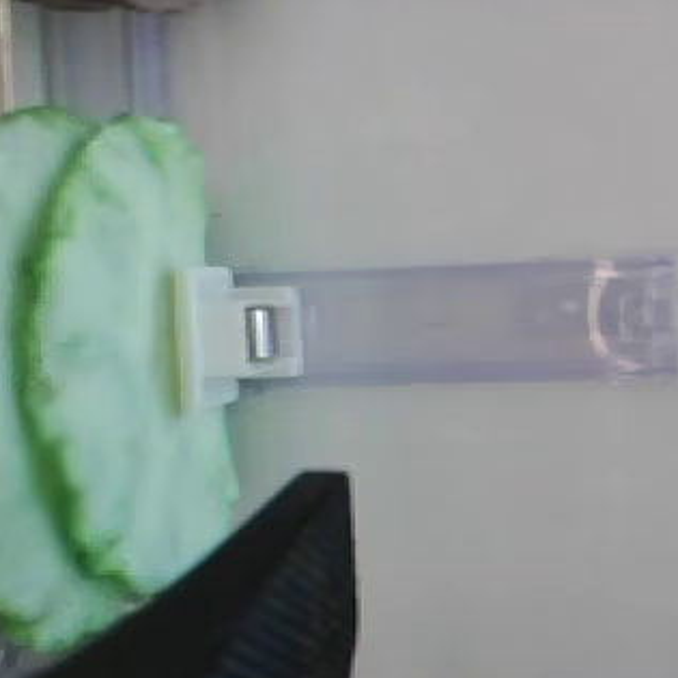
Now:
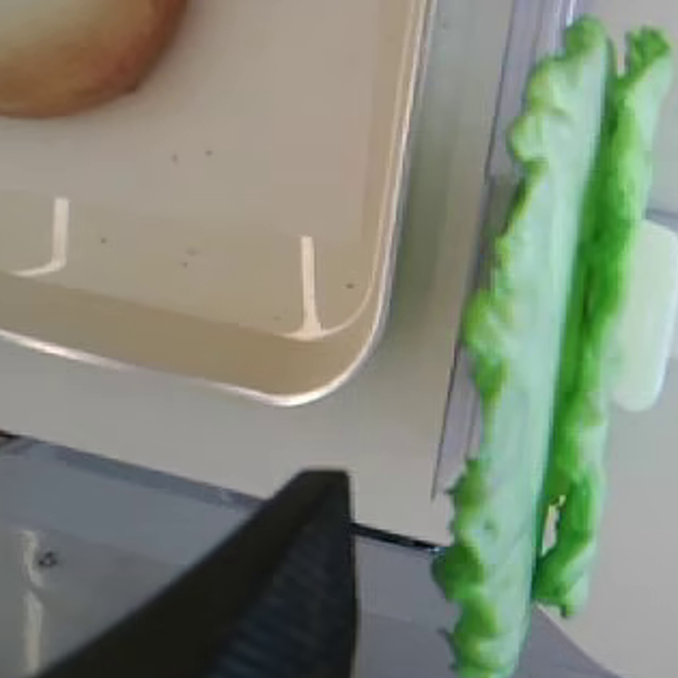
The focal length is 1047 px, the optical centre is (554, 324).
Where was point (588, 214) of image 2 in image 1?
[27, 239]
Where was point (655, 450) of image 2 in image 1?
hidden
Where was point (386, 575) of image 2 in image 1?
out of view
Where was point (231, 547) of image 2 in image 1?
on the gripper
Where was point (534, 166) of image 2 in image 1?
out of view
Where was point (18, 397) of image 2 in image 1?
out of view
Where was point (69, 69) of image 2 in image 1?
out of view
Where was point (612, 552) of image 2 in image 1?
hidden
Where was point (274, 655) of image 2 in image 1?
on the gripper
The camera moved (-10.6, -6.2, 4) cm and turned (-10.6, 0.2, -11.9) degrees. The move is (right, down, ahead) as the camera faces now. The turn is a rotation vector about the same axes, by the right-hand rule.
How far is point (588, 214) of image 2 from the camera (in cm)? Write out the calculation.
Same point in image 1: (27, 239)
Lens distortion: small
Without the rotation = (27, 239) rotated by (10.6, -0.2, 11.9) degrees = (50, -74)
Shift in x = 50 - 588 = -538 px
Pixels from centre = 50 - 554 = -504 px
Depth = (focal length * move right - pixels from centre * move ahead) / shift = (1047 * (-10.6) - (-504) * 4) / (-538) = (-11098.2 - (-2016)) / (-538) = -9082.2 / (-538) = 16.9 cm
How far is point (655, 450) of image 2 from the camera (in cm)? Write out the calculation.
Same point in image 1: hidden, so can't triangulate
Depth by eye ≈ 27.5 cm
